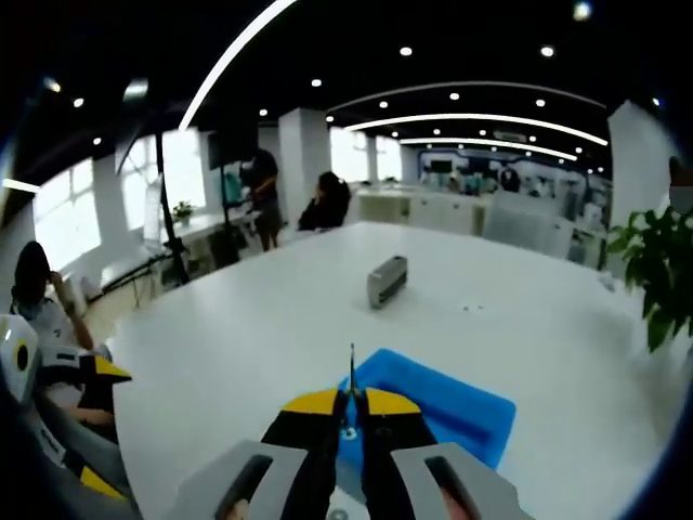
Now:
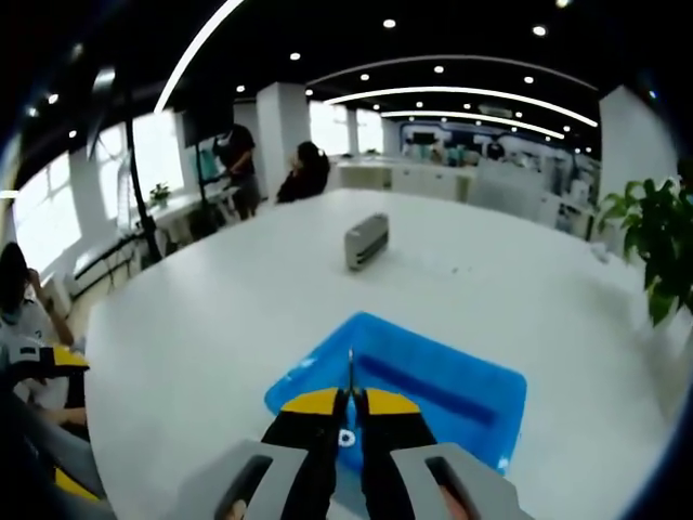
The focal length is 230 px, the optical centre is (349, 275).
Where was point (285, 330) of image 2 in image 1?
[315, 360]
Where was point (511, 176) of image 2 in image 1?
[526, 203]
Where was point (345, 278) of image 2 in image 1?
[367, 316]
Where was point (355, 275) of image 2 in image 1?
[377, 313]
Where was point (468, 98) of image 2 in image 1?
[483, 124]
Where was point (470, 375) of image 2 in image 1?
[470, 402]
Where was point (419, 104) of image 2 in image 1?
[436, 131]
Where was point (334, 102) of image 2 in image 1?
[354, 129]
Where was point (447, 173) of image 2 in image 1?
[464, 203]
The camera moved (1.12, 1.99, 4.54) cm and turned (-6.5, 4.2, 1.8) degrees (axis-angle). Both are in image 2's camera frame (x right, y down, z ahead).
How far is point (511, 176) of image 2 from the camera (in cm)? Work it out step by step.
In image 1: (526, 203)
Lens distortion: too large to triangulate
Depth by eye ≈ 102.0 cm
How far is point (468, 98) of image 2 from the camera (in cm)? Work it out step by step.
In image 1: (483, 124)
Lens distortion: too large to triangulate
Depth by eye ≈ 336.0 cm
